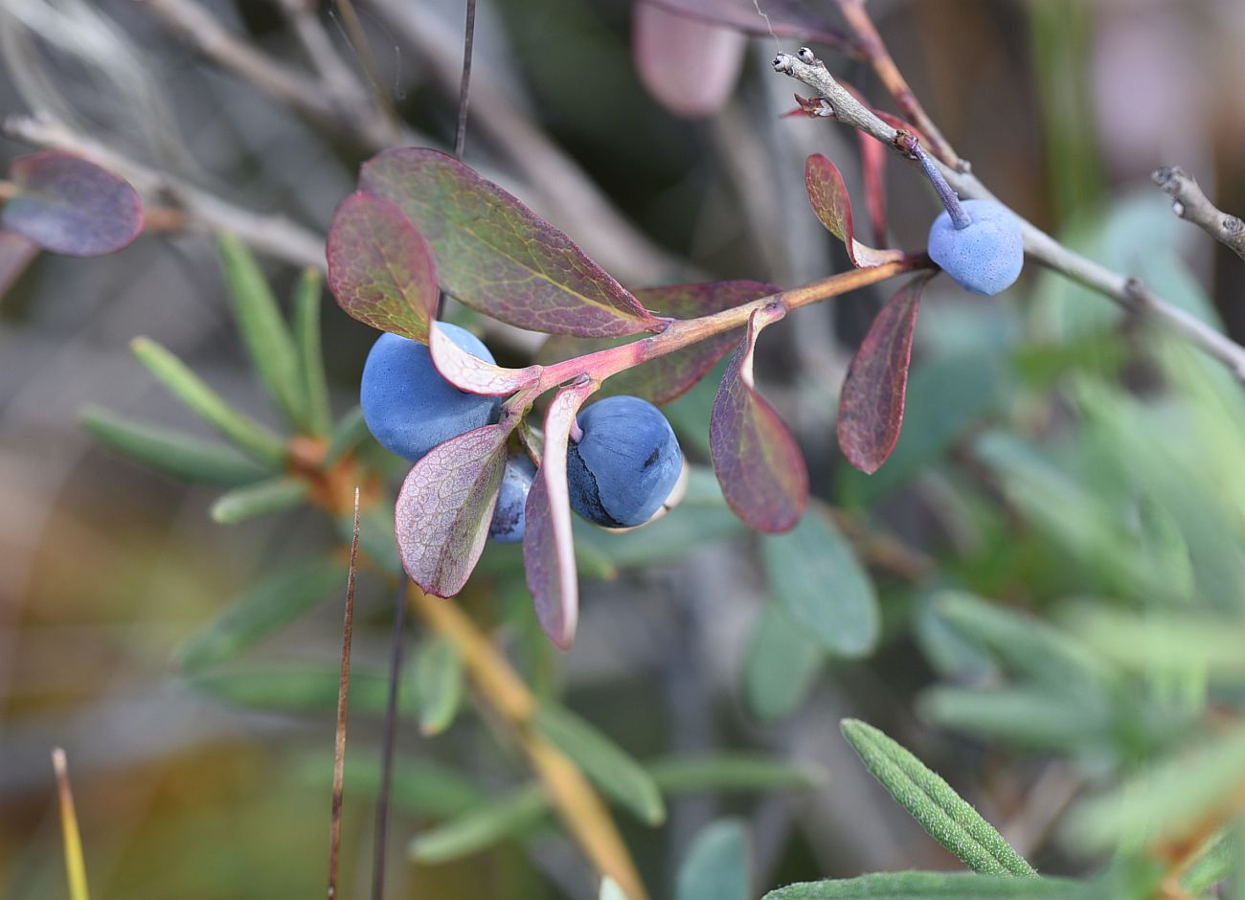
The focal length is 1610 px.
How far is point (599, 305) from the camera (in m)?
0.103
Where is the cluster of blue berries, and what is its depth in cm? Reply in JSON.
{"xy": [594, 461], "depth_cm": 10.1}
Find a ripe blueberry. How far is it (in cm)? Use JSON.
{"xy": [419, 394], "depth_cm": 10.1}
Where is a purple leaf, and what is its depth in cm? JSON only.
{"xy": [502, 249], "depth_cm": 10.3}
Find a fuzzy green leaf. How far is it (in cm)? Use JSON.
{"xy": [933, 803], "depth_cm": 10.5}
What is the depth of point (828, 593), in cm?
15.2
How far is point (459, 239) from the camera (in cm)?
10.3
